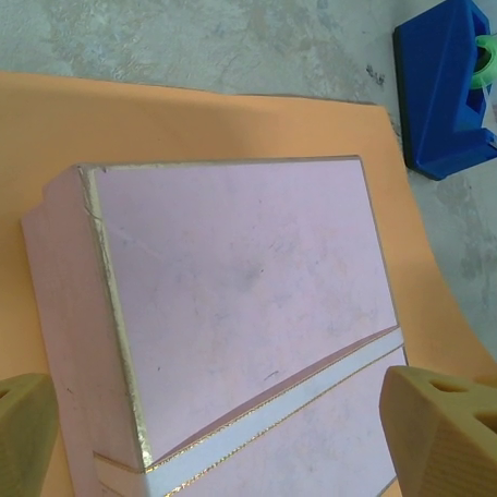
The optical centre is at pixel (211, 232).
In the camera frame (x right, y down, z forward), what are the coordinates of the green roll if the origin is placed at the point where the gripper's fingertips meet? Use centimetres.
(24.8, -18.2, 27.9)
